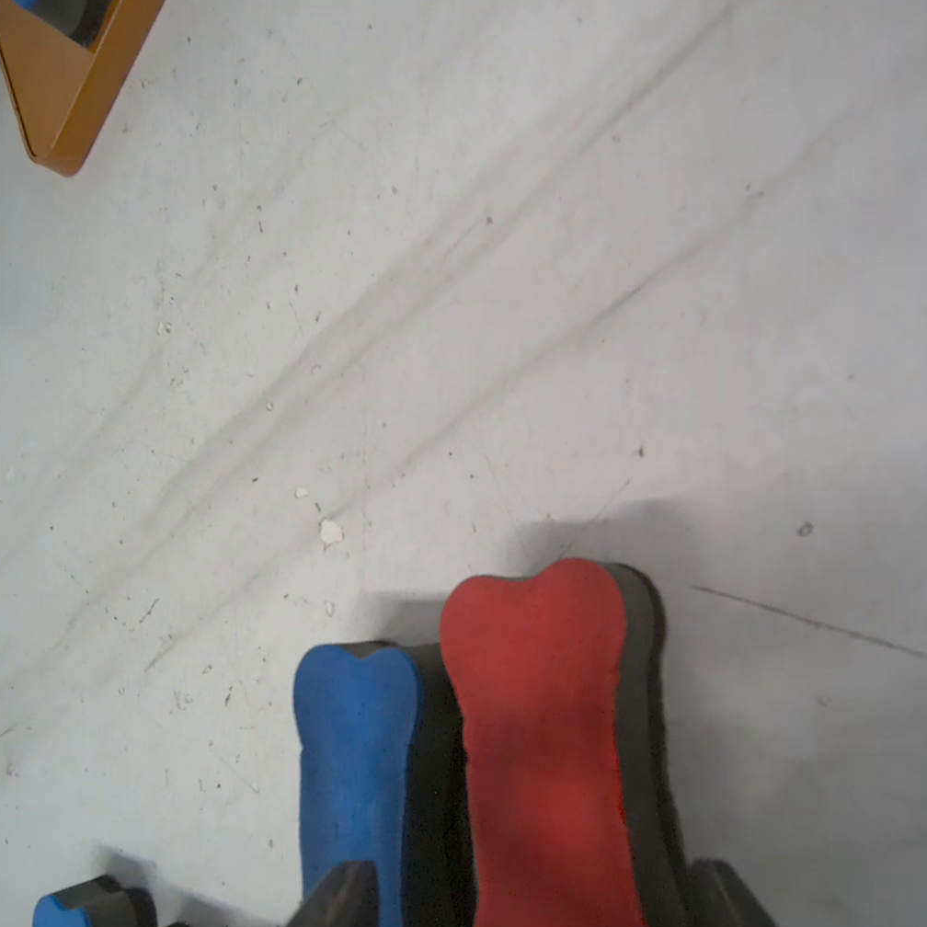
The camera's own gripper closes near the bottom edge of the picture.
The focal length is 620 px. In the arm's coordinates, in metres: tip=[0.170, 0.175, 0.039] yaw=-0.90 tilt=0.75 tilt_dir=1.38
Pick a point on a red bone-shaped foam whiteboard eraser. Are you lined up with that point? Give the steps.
Red bone-shaped foam whiteboard eraser: at (549, 773)
Where the gripper would land if lowered straight down: (560, 874)
Offset right in the picture ≈ -0.002 m
Offset up in the picture ≈ 0.015 m
Picture right, in the arm's axes = (cos(yaw), sin(yaw)) = (cos(-0.90), sin(-0.90)) = (0.622, -0.783)
Picture up, in the arm's axes = (-sin(yaw), cos(yaw)) = (0.783, 0.622)
Move = offset right * picture right + offset up * picture up = -0.002 * (0.622, -0.783) + 0.015 * (0.783, 0.622) = (0.011, 0.011) m
Target = tip + move = (0.170, 0.175) + (0.011, 0.011) = (0.181, 0.186) m
Distance to move = sqrt(0.011^2 + 0.011^2) = 0.016 m
Lined up (within 0.02 m)? 0.016 < 0.02, so yes
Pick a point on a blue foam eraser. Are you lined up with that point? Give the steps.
Blue foam eraser: at (352, 773)
Where the gripper would land if lowered straight down: (560, 874)
Offset right in the picture ≈ -0.049 m
Offset up in the picture ≈ 0.009 m
Picture right, in the arm's axes = (cos(yaw), sin(yaw)) = (cos(-0.90), sin(-0.90)) = (0.622, -0.783)
Picture up, in the arm's axes = (-sin(yaw), cos(yaw)) = (0.783, 0.622)
Move = offset right * picture right + offset up * picture up = -0.049 * (0.622, -0.783) + 0.009 * (0.783, 0.622) = (-0.023, 0.044) m
Target = tip + move = (0.170, 0.175) + (-0.023, 0.044) = (0.147, 0.219) m
Distance to move = sqrt((-0.023)^2 + 0.044^2) = 0.050 m
Lined up (within 0.02 m)? 0.050 >= 0.02, so no
